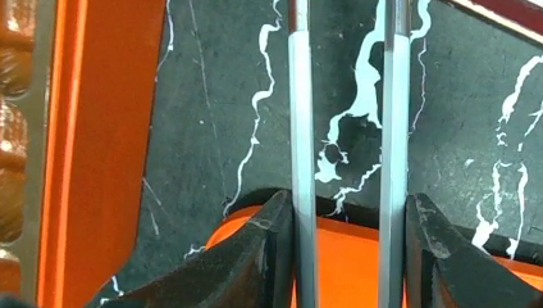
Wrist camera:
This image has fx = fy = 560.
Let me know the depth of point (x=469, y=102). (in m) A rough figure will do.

0.19 m

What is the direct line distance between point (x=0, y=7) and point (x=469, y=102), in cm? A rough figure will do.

16 cm

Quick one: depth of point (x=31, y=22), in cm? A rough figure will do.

20 cm

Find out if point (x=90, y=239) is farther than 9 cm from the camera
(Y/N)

Y

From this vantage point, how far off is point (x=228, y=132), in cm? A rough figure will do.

21 cm

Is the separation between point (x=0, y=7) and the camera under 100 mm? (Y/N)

N

